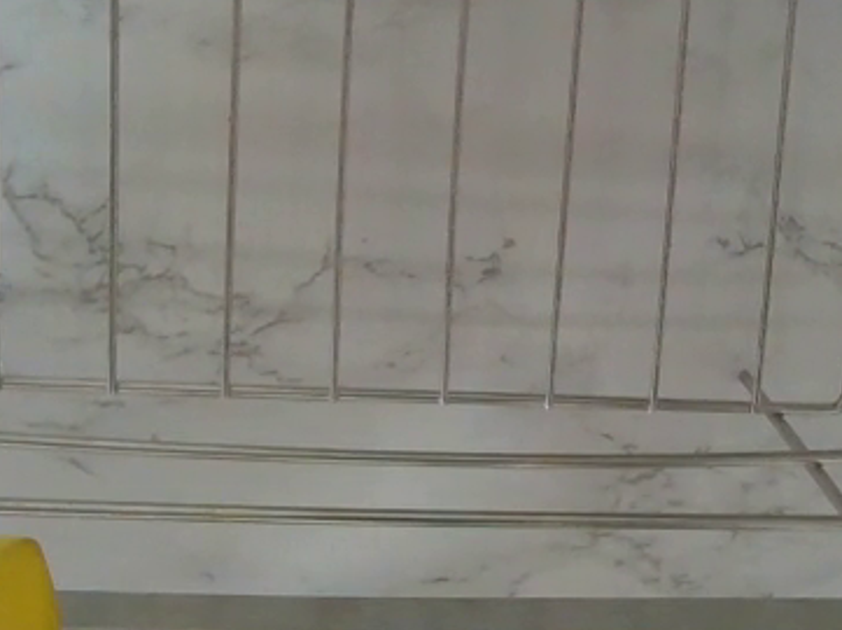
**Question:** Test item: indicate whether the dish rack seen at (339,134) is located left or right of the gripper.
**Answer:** I'm going with left.

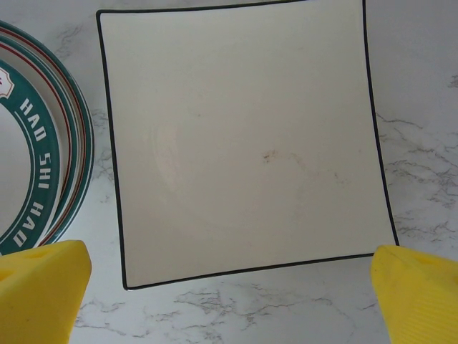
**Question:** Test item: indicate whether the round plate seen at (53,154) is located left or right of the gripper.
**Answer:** I'm going with left.

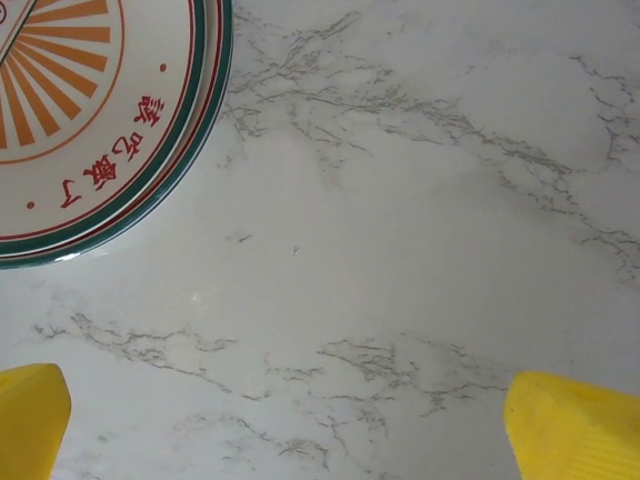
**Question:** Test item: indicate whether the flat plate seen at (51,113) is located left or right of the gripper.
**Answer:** I'm going with left.

